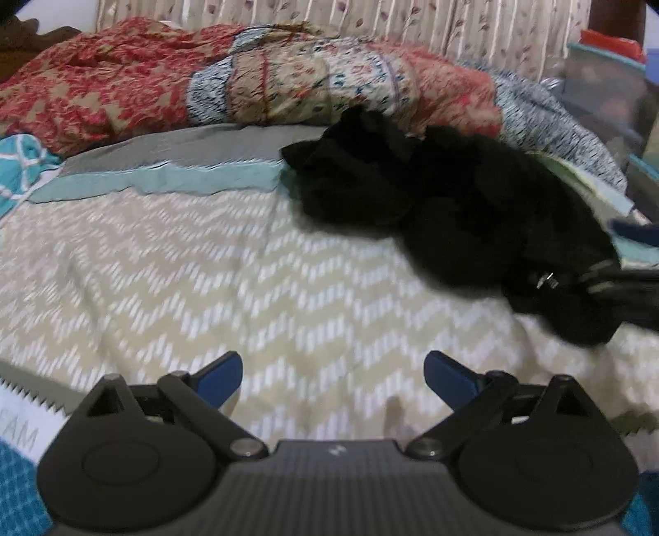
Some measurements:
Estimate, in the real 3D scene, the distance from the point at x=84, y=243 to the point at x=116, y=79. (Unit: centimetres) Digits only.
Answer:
52.9
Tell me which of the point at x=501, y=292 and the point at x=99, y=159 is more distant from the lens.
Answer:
point at x=99, y=159
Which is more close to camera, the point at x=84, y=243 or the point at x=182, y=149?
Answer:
point at x=84, y=243
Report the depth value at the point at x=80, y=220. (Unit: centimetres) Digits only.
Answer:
26.9
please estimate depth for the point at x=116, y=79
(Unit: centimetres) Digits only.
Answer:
43.6
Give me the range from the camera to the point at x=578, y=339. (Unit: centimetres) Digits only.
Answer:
20.7
